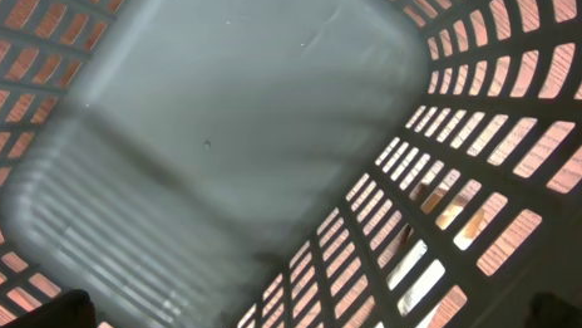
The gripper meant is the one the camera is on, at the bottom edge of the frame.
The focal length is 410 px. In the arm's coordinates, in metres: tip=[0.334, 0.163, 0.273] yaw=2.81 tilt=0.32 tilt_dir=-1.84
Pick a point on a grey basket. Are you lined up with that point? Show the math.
Grey basket: at (517, 174)
Where the gripper would land: (307, 168)
Offset right in the image ~ 0.086 m
Offset up in the image ~ 0.023 m
Image right, in the arm's axes = (cos(yaw), sin(yaw)) = (cos(2.81), sin(2.81)) = (-0.946, 0.326)
Image up, in the arm's axes = (-sin(yaw), cos(yaw)) = (-0.326, -0.946)
Move = offset right * image right + offset up * image up = 0.086 * (-0.946, 0.326) + 0.023 * (-0.326, -0.946) = (-0.089, 0.006) m
Target = tip + move = (0.334, 0.163) + (-0.089, 0.006) = (0.245, 0.169) m
Length of the move = sqrt((-0.089)**2 + 0.006**2) = 0.089 m
Lined up (within 0.02 m)? 0.089 >= 0.02, so no
